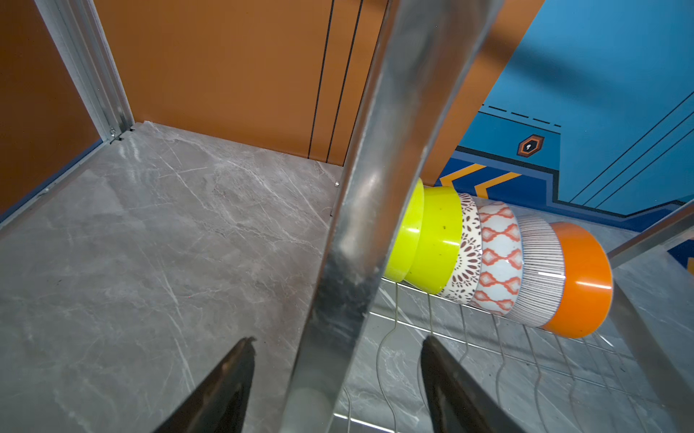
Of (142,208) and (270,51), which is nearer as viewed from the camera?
(142,208)

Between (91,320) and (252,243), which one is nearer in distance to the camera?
(91,320)

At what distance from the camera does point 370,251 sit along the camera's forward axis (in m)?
0.07

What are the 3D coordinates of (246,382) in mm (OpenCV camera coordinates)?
(-33, 56, 86)

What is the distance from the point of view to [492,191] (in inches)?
21.27

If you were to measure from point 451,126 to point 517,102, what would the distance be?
10.7 centimetres

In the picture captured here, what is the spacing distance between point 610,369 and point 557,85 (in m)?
0.39

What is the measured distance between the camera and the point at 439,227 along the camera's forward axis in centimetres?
22.5

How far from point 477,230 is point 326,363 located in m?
0.20

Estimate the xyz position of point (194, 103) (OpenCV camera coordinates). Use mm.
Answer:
(-251, -177, 421)

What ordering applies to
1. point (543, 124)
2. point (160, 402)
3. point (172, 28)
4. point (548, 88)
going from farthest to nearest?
point (543, 124) → point (548, 88) → point (172, 28) → point (160, 402)

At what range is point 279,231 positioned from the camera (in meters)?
0.33

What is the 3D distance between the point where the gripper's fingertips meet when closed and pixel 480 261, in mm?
179

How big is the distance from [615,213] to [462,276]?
651 millimetres

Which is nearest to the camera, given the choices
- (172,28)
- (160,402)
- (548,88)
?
(160,402)

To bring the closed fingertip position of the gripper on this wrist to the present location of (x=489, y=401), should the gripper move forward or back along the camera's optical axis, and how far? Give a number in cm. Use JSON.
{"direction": "back", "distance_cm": 3.0}

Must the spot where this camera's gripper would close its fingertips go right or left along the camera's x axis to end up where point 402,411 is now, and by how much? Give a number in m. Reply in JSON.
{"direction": "right", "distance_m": 0.060}

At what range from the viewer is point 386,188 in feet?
0.22

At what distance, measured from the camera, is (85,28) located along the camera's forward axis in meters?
0.34

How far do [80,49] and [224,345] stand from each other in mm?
442

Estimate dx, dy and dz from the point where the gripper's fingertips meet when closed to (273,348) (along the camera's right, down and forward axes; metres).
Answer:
(-0.065, 0.074, 0.143)

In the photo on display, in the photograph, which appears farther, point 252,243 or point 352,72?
point 352,72

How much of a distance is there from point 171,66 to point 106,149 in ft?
0.51

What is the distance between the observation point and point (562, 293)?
0.22 metres

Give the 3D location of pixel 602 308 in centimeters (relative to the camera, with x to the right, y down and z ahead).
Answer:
(23.9, 8.2, 22.0)

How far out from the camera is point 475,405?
65mm

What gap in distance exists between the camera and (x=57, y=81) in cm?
33.6
